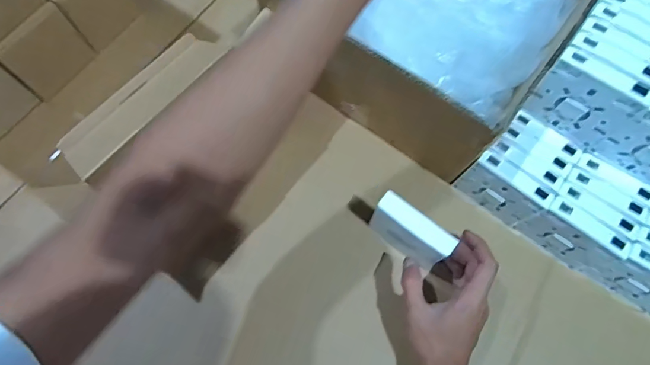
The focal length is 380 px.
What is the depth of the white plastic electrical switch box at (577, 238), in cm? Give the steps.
Endpoints: (527, 219), (620, 276)
Actual span ≈ 12.2 cm
Apparent span = √((620 − 527)² + (276 − 219)²) = 109 px
Depth = focal length × actual span / apparent span = 380 × 12.2 / 109 = 42.5 cm
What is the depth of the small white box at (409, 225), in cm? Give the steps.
Endpoints: (376, 206), (447, 257)
Actual span ≈ 9.5 cm
Apparent span = √((447 − 376)² + (257 − 206)²) = 87 px
Depth = focal length × actual span / apparent span = 380 × 9.5 / 87 = 41.5 cm
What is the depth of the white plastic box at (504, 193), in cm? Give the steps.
Endpoints: (464, 171), (531, 219)
Actual span ≈ 9.5 cm
Apparent span = √((531 − 464)² + (219 − 171)²) = 82 px
Depth = focal length × actual span / apparent span = 380 × 9.5 / 82 = 44.0 cm
